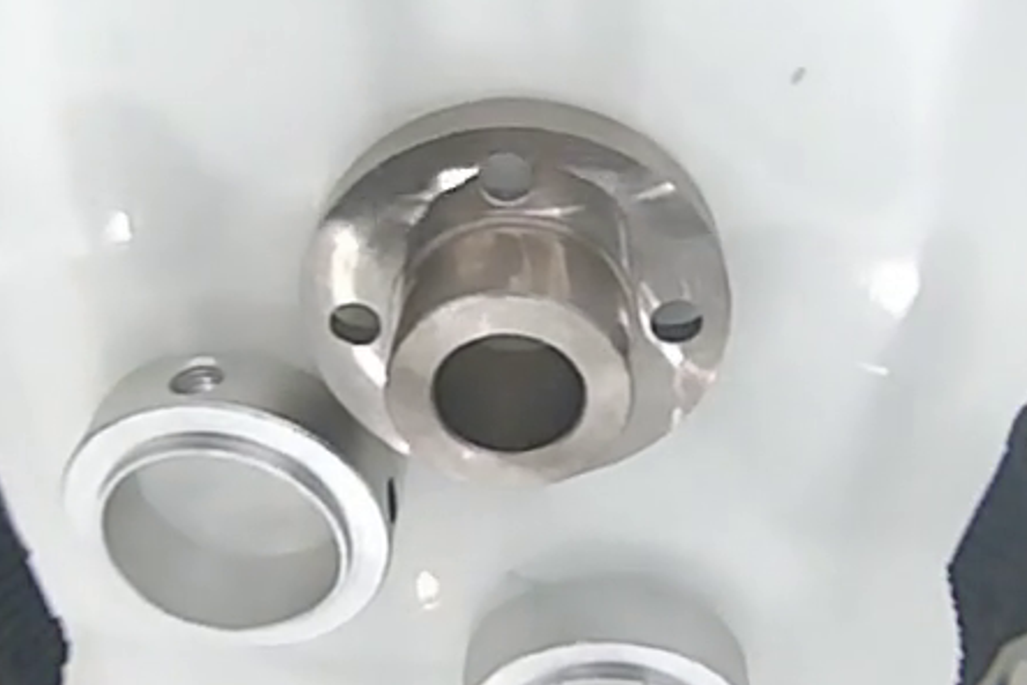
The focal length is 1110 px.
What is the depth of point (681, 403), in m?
0.148
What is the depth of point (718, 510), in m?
0.173
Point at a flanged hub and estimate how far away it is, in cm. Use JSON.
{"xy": [519, 313], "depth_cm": 12.5}
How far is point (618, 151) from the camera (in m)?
0.132
